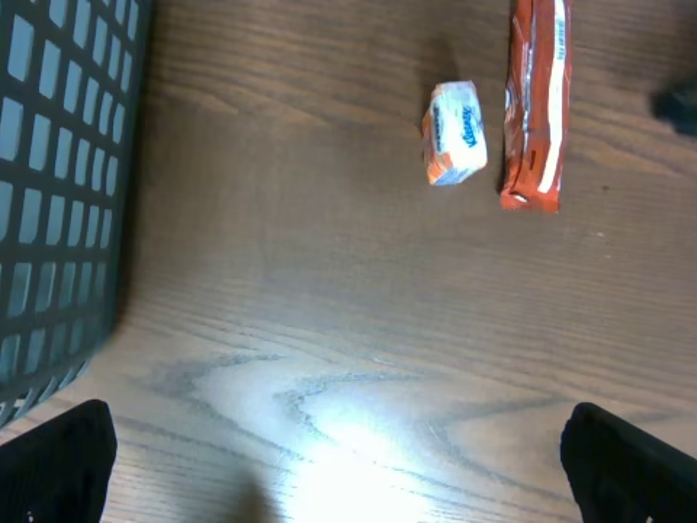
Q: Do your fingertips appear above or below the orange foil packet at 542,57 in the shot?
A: below
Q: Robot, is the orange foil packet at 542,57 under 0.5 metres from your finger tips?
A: yes
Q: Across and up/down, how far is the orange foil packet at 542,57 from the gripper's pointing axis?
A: 0.152 metres right, 0.056 metres up
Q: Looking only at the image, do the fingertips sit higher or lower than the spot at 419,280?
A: lower
